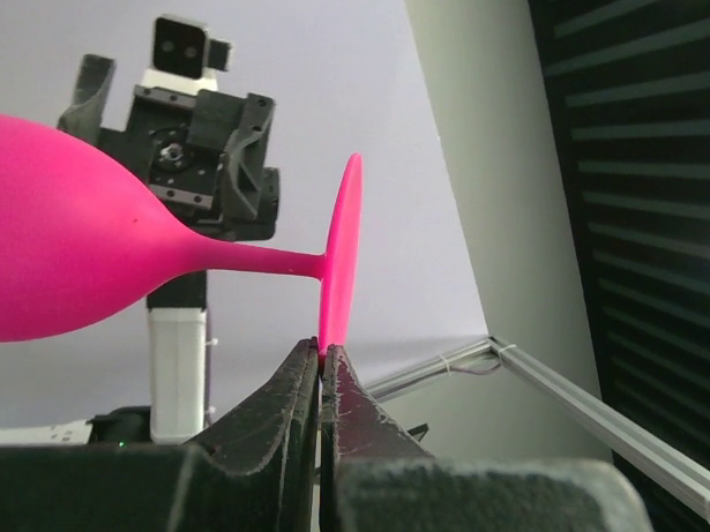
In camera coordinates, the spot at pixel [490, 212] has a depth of 2.34 metres.
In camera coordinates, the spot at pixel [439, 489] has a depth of 0.03 metres.
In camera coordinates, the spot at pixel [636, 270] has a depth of 2.19 metres.
